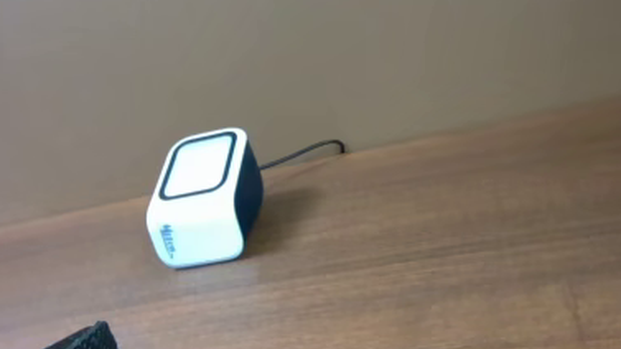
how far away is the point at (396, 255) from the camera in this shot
Approximately 17.2 in
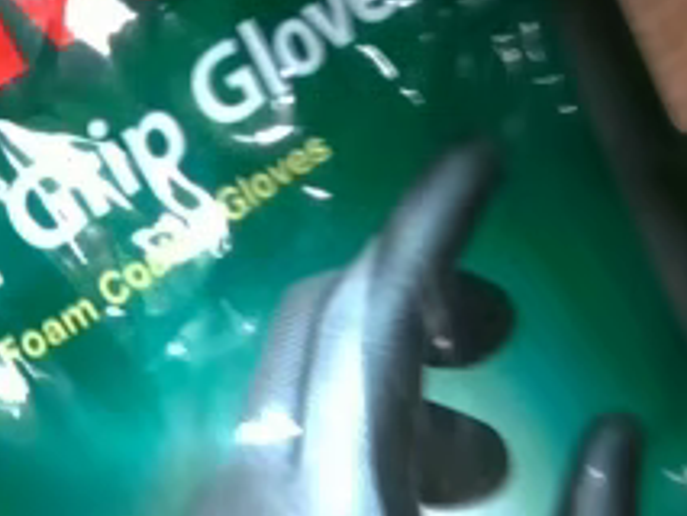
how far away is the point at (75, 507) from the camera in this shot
Approximately 5.0 in
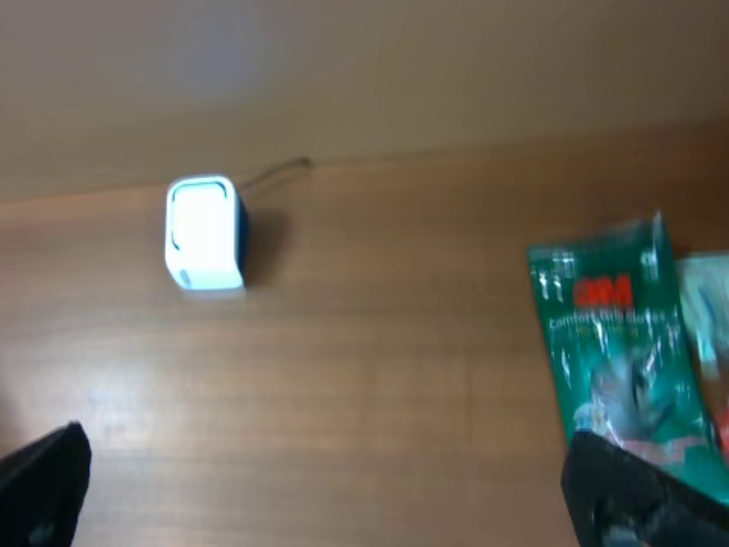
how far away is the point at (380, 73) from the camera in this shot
Approximately 22.4 in
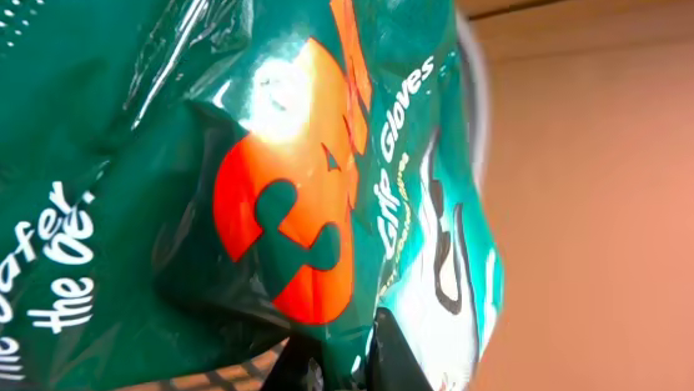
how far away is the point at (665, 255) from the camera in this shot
Approximately 17.7 in
